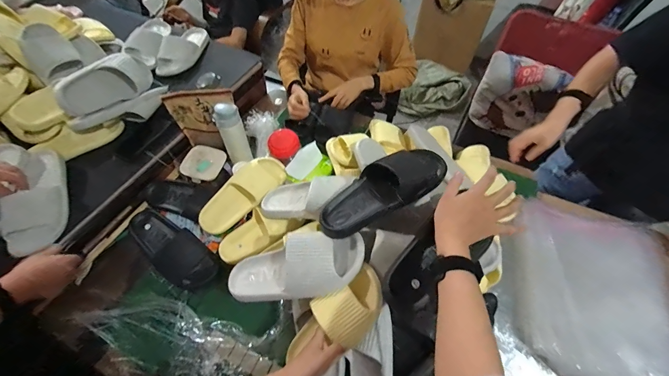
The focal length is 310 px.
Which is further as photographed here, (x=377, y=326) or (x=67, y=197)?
(x=67, y=197)

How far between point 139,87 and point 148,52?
203mm

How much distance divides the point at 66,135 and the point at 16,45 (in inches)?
9.22

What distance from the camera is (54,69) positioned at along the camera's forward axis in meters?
0.79

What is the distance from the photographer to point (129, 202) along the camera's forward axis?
789 millimetres

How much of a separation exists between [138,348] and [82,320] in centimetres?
14.5

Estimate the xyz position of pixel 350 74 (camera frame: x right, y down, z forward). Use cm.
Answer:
(5.9, -41.3, 110.7)

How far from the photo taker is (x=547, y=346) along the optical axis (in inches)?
24.33

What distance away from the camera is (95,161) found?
783 millimetres

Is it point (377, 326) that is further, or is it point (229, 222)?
point (229, 222)

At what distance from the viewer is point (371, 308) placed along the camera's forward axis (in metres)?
0.54

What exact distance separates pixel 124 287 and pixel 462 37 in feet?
6.72

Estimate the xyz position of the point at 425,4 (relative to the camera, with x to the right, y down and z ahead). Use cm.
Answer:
(55.0, -110.7, 184.2)

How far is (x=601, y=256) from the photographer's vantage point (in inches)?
27.95

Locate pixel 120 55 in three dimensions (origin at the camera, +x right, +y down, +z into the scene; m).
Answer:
(-0.584, -0.361, 0.835)

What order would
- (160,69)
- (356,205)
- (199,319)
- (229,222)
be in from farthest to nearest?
1. (160,69)
2. (229,222)
3. (199,319)
4. (356,205)

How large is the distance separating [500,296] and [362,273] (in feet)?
1.21

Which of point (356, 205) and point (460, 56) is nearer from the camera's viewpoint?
point (356, 205)

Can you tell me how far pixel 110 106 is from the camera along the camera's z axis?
32.07 inches

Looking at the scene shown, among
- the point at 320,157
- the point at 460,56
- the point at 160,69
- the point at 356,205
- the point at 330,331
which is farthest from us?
the point at 460,56

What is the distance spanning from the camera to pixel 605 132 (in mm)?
821

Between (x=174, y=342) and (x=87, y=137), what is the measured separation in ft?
1.94

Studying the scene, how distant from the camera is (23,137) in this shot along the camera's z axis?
752 millimetres
